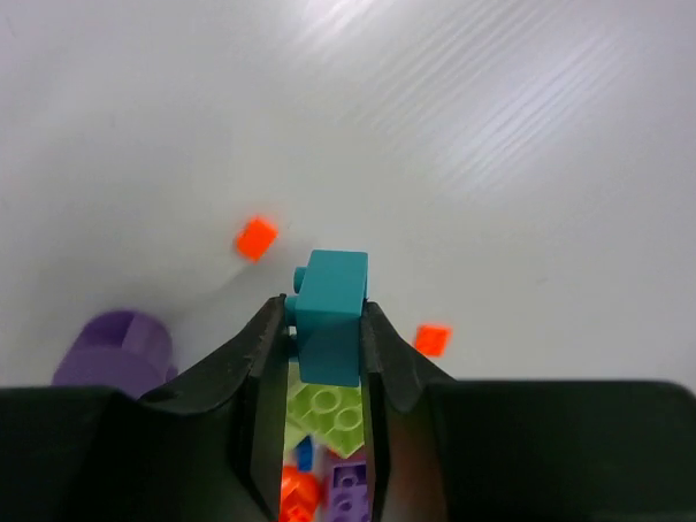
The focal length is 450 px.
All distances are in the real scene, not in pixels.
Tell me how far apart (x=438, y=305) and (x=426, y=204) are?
0.05 m

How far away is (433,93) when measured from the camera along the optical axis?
18.4 centimetres

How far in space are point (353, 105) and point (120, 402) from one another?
0.16 m

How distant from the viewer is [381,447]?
6.6cm

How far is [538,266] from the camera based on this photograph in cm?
22.7

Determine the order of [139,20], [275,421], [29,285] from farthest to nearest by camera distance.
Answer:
[29,285], [139,20], [275,421]

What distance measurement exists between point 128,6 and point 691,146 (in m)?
0.26

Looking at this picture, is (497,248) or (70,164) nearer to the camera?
(70,164)

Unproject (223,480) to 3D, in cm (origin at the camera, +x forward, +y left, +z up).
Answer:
(6.4, 1.8, -3.1)

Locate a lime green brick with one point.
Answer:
(331,413)

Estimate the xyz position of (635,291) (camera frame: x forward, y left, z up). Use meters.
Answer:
(0.248, -0.160, -0.017)

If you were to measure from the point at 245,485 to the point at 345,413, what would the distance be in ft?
0.44

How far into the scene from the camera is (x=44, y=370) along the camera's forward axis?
7.45 inches

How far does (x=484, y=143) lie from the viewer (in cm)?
19.7

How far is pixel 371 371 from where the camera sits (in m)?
0.09

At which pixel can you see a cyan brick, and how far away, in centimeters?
[331, 308], 12.9 centimeters

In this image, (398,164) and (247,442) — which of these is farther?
(398,164)

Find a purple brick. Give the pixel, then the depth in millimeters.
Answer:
(350,491), 227 millimeters

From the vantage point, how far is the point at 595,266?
23.6 cm

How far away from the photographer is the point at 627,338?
26.0 centimetres
